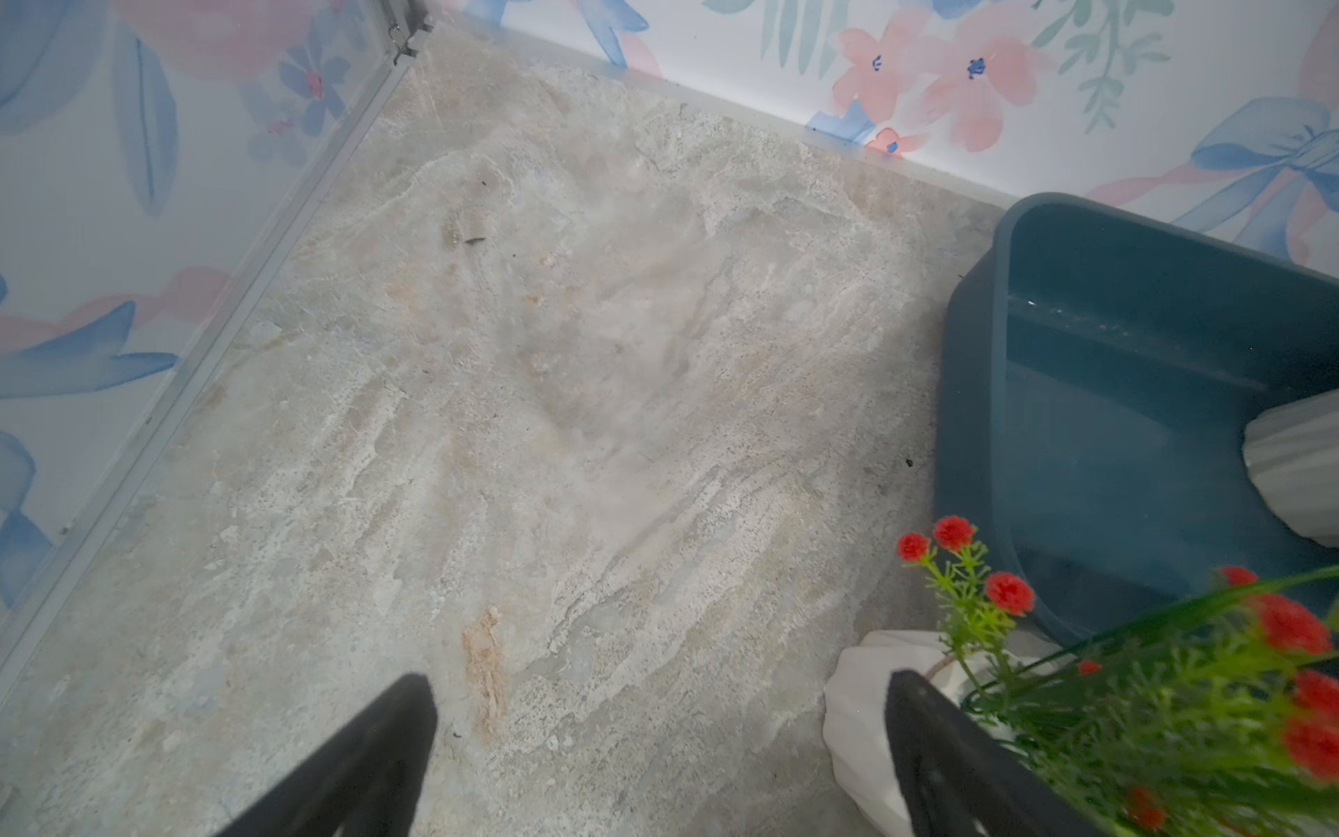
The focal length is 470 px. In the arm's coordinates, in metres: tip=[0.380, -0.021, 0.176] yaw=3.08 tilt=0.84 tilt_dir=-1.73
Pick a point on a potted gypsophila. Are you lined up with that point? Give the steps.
Potted gypsophila: at (1174, 722)
Spot straight below the gripper: (626, 646)
Offset right in the picture ≈ 0.123 m
Offset up in the picture ≈ -0.008 m
Picture right, in the arm's axes = (cos(yaw), sin(yaw)) = (cos(3.08), sin(3.08)) = (-0.998, 0.062)
Picture up, in the arm's axes = (-sin(yaw), cos(yaw)) = (-0.062, -0.998)
Move = offset right · picture right + offset up · picture up = 0.123 · (-0.998, 0.062) + (-0.008) · (-0.062, -0.998) = (-0.122, 0.016) m
Goal = tip + move = (0.380, -0.021) + (-0.122, 0.016) = (0.258, -0.005) m
Length of the move = √((-0.122)² + 0.016²) = 0.123 m
Lined up (within 0.02 m)? 0.123 ≥ 0.02, so no
